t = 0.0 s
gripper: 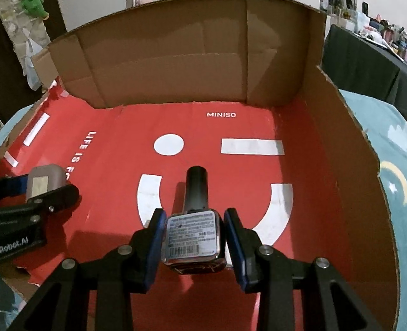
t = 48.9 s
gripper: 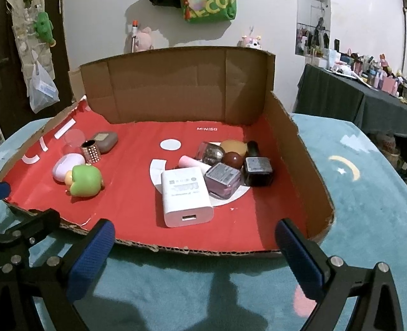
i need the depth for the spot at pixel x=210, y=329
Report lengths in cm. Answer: 11
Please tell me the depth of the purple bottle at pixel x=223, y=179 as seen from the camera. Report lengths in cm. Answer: 21
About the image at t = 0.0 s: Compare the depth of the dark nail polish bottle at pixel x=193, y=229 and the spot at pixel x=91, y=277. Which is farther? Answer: dark nail polish bottle at pixel x=193, y=229
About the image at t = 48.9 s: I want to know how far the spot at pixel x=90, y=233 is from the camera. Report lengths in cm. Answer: 8
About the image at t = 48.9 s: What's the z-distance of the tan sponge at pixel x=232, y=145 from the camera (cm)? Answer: 26
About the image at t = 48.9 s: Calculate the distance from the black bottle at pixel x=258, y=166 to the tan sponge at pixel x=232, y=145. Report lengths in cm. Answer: 5
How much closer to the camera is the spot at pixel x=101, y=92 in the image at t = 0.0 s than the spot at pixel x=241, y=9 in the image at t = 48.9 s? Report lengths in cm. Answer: 72
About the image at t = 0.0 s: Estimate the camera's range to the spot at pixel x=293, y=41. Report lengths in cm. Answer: 16
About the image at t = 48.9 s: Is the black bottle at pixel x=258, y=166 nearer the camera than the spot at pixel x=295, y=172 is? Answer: nope
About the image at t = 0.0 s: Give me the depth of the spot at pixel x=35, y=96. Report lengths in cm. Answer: 80
